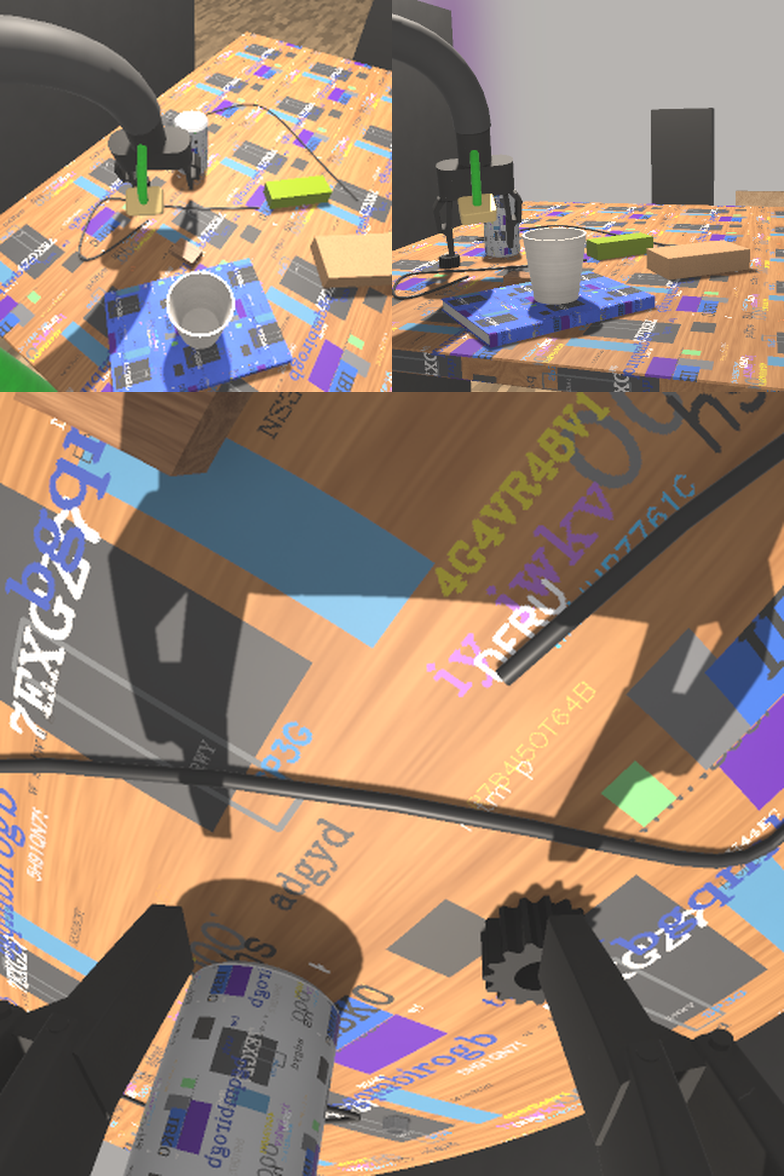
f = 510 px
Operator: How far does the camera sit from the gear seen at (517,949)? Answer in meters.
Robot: 0.142 metres
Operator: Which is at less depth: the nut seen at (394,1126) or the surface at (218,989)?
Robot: the surface at (218,989)
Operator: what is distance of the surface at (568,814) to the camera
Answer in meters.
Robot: 0.133 metres
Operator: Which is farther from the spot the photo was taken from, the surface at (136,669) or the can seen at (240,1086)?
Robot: the can seen at (240,1086)
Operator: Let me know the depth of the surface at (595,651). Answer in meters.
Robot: 0.106 metres
